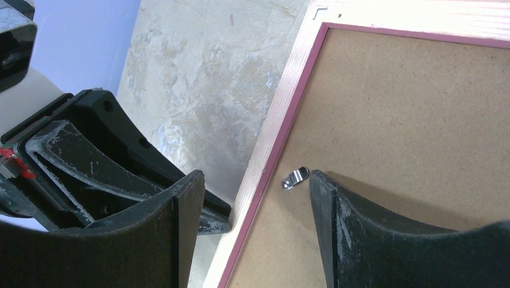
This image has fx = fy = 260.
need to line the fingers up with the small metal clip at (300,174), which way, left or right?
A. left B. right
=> B.
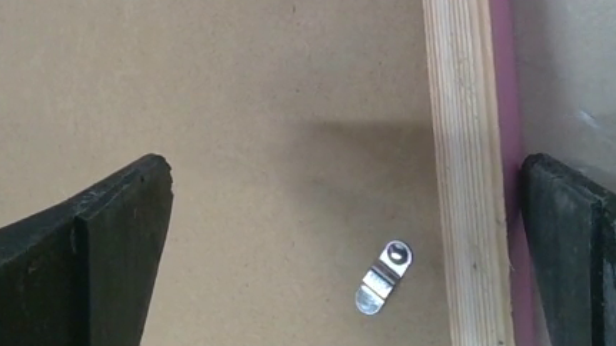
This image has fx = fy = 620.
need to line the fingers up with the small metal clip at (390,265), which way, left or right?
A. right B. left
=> A.
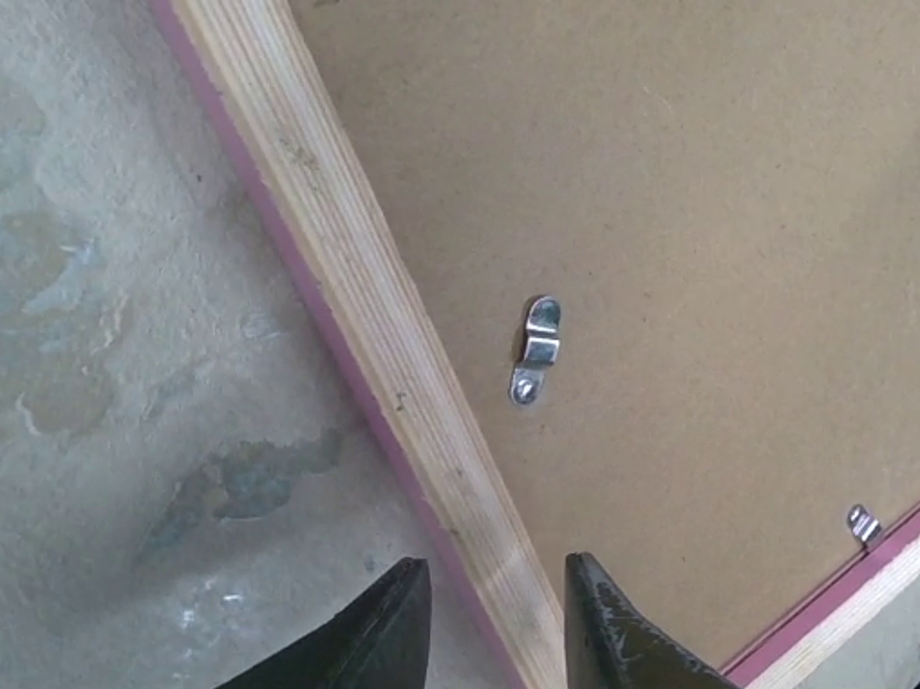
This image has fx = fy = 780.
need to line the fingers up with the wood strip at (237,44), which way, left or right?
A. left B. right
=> A.
